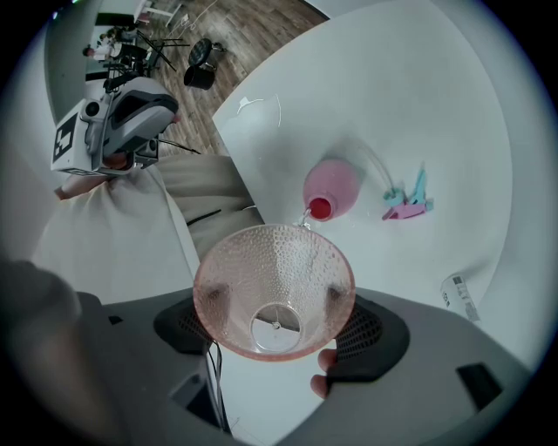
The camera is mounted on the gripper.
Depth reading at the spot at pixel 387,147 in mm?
159
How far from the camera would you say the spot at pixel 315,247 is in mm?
79
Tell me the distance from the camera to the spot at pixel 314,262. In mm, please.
82
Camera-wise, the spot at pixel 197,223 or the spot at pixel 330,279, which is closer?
spot at pixel 330,279
